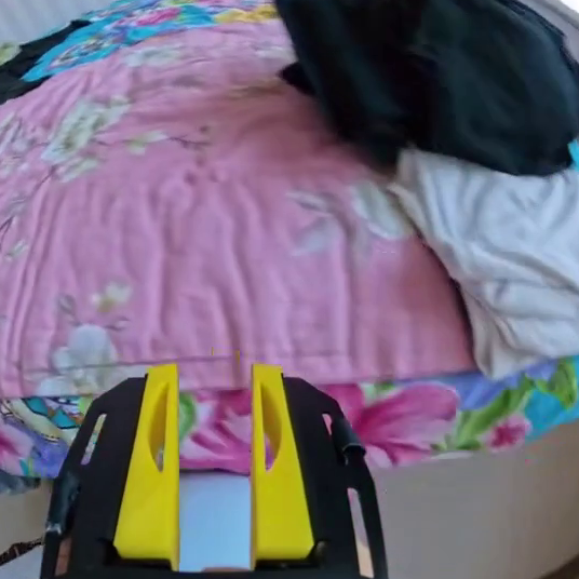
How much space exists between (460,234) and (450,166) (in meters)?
0.10

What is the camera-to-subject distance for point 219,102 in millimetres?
459

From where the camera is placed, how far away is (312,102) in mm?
457

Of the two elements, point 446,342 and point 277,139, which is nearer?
point 446,342

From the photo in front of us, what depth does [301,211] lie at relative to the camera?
0.34 metres

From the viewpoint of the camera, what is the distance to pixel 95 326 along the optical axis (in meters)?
0.27

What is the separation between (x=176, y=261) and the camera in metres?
0.31

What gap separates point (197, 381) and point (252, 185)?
23.5 centimetres

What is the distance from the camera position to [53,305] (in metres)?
0.28

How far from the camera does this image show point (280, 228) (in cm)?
32.9

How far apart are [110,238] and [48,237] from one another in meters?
0.11

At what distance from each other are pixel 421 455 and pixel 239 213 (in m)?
0.34

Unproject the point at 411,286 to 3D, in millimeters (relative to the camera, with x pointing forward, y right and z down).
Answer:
(307, 124, -7)

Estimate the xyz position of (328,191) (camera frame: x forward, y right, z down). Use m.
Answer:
(0.357, 0.048, -0.114)

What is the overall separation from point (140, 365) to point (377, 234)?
279 mm

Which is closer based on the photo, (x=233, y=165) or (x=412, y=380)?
(x=412, y=380)

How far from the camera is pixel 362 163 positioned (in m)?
0.39

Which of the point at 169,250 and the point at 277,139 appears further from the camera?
the point at 277,139

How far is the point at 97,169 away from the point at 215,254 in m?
0.26

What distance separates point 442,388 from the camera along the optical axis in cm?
27.7

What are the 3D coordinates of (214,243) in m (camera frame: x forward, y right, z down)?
(0.317, -0.077, -0.050)
